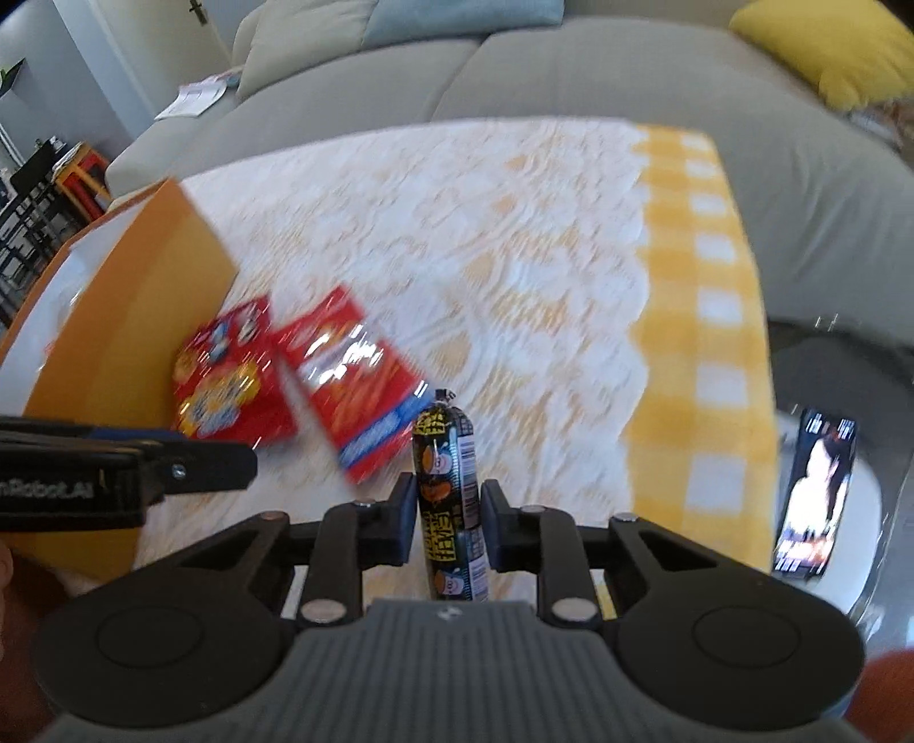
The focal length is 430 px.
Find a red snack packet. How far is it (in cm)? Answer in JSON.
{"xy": [366, 395], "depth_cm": 22.8}
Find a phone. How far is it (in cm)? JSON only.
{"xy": [810, 494], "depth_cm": 27.0}
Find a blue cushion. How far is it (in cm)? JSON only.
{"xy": [398, 22], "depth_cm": 65.0}
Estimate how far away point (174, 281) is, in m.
0.274
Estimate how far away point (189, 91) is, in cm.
88.8
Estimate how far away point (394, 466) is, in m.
0.214
